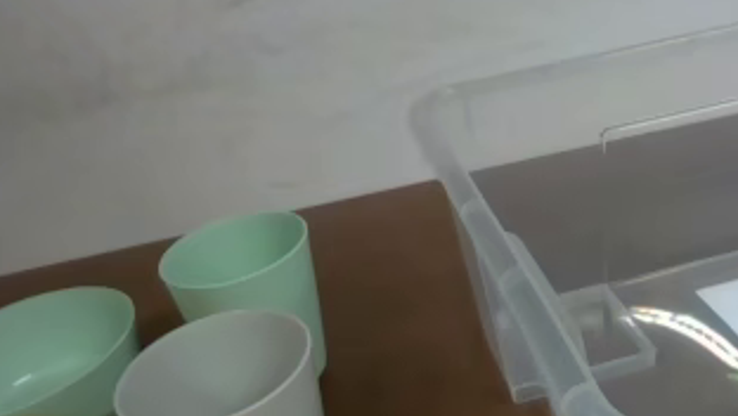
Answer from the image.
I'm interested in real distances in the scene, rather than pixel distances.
The estimated distance from the spot at (318, 69) to the spot at (720, 173) is 31.1 centimeters.
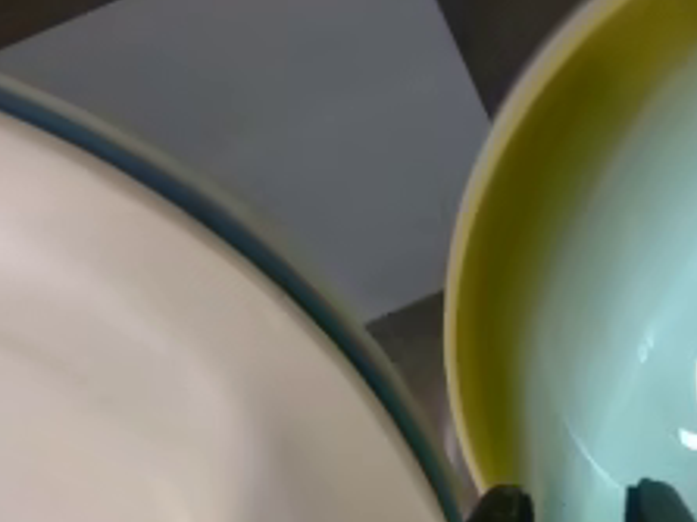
The estimated distance from the spot at (342, 232) to the spot at (154, 264) is 5.3 centimeters.
